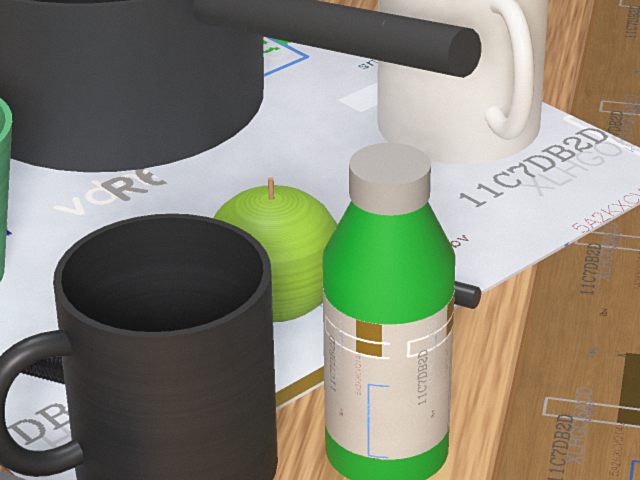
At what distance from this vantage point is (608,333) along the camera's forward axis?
7.656 feet

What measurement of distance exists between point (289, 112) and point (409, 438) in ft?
1.005

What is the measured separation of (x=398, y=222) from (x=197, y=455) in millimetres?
116

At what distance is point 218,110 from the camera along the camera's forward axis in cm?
90.6

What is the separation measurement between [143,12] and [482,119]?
0.179m

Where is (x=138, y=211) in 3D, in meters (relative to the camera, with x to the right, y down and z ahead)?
(-0.090, -0.014, 0.865)

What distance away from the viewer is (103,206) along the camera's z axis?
0.869 meters

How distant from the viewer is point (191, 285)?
0.704m

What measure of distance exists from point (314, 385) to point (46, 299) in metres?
0.140

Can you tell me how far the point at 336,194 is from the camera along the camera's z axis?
2.873 feet

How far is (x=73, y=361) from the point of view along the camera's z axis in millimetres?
648

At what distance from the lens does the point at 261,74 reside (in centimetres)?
94.5

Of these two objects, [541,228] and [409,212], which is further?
[541,228]

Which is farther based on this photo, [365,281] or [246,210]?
[246,210]

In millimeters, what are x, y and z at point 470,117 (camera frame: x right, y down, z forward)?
(76, -62, 884)

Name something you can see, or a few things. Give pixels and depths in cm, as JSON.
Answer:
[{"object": "bottle", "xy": [388, 322], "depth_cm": 65.0}]

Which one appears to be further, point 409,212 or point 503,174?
point 503,174

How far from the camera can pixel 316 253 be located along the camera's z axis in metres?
0.756
